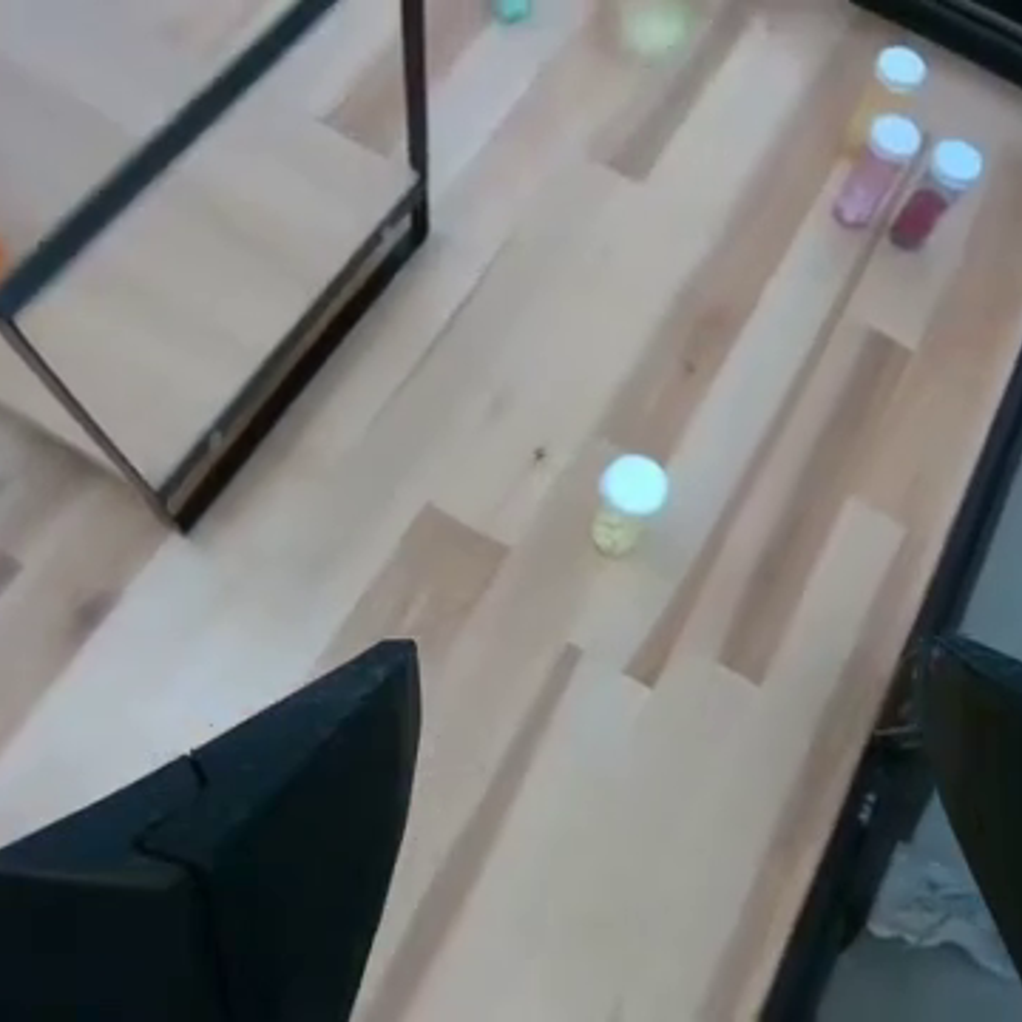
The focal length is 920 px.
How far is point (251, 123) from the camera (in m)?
0.44
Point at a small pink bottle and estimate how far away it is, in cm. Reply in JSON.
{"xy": [895, 140], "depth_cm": 47.3}
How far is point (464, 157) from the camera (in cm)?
50.9
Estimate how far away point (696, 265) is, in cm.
50.3
